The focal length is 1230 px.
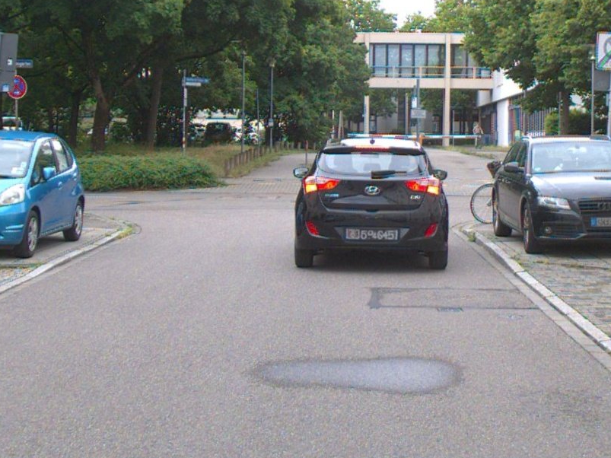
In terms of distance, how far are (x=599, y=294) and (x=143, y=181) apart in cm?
2306

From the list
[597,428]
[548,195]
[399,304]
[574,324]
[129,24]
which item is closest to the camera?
[597,428]

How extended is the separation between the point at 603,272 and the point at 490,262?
1.66 meters

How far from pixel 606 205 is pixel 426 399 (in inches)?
324

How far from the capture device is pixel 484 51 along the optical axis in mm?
57070

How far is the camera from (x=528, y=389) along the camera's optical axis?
7466 mm

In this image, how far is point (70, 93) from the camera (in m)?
59.8

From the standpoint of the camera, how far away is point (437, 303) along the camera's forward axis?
1132 centimetres

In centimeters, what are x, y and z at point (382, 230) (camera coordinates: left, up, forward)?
(-86, -1, 1365)

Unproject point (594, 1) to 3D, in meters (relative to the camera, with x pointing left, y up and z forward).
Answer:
(-12.06, 9.02, 50.17)

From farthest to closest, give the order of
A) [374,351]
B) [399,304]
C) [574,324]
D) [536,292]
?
[536,292]
[399,304]
[574,324]
[374,351]

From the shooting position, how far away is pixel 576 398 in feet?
23.8

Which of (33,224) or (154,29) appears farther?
(154,29)

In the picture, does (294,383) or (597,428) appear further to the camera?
(294,383)

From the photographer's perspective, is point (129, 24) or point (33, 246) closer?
point (33, 246)

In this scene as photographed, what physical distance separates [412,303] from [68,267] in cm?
545

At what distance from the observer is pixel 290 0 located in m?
39.5

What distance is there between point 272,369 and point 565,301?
4243mm

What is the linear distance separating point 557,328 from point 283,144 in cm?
5187

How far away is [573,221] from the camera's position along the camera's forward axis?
14.7 m

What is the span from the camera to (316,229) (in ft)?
45.2

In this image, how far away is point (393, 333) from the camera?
9532 mm

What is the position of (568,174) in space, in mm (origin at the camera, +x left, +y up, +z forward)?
(-3385, 659, 15643)
